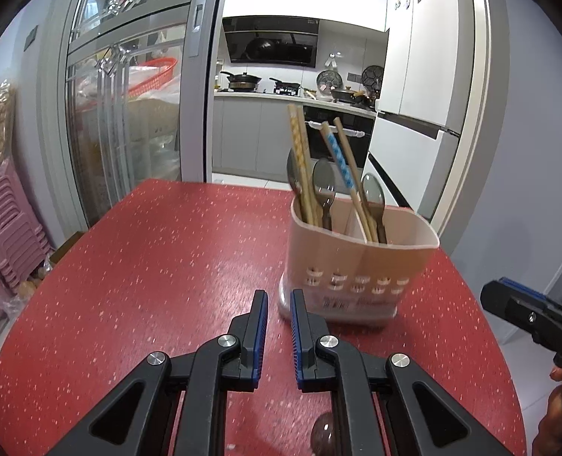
I want to know how far the spot at pixel (x=462, y=121) is from the camera.
[1] 145 mm
[2] 252 mm
[3] 437 mm
[4] 84 mm
Answer:
[3] 437 mm
What distance is the spot at pixel (x=232, y=254) from the camera at?
[1] 355 mm
[2] 558 mm
Answer:
[1] 355 mm
Measure the straight-line distance from the spot at pixel (x=232, y=254) to the spot at pixel (x=462, y=121).
[1] 353 mm
[2] 2432 mm
[3] 1278 mm
[4] 672 mm
Answer:
[4] 672 mm
